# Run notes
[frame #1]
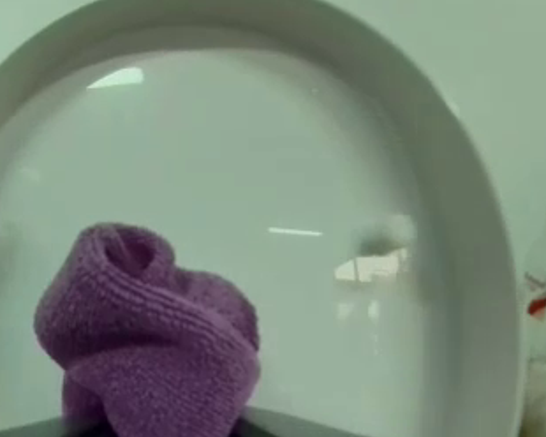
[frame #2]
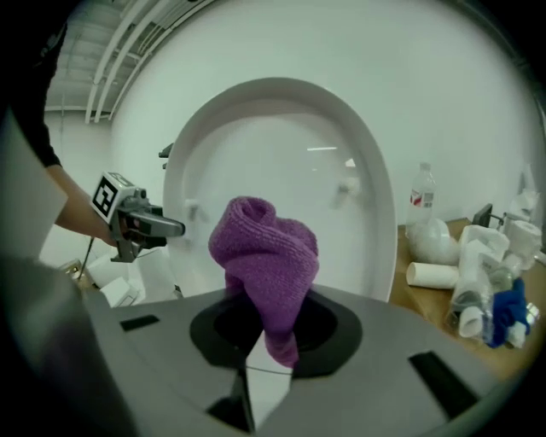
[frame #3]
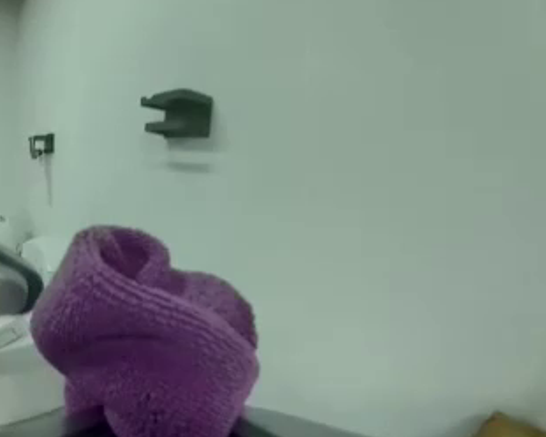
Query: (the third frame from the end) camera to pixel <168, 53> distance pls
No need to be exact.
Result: 16 centimeters.
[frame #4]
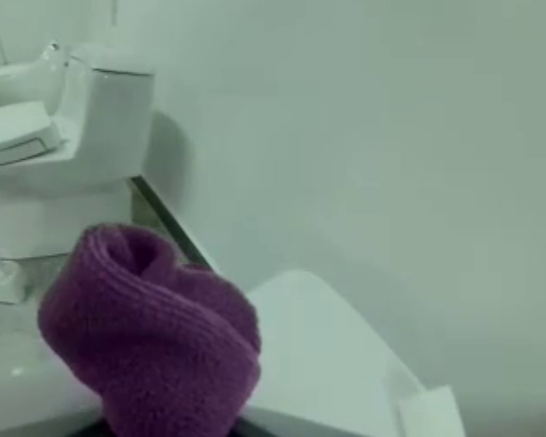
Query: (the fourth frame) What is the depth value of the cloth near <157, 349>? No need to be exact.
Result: 6 centimeters.
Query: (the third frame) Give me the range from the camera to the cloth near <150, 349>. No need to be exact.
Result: 6 centimeters.
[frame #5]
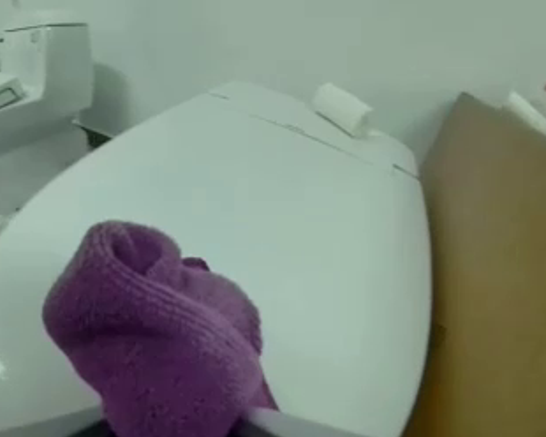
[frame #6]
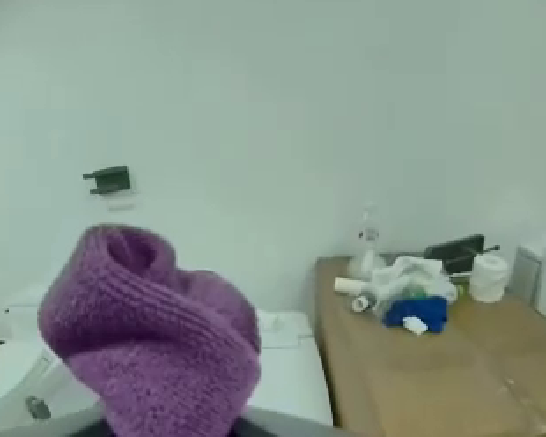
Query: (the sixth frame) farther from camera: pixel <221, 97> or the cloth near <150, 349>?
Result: Pixel <221, 97>.
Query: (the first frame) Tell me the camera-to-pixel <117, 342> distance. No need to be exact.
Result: 6 centimeters.
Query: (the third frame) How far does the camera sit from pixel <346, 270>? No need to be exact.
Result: 52 centimeters.
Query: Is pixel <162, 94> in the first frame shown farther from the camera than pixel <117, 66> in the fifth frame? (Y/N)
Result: N.
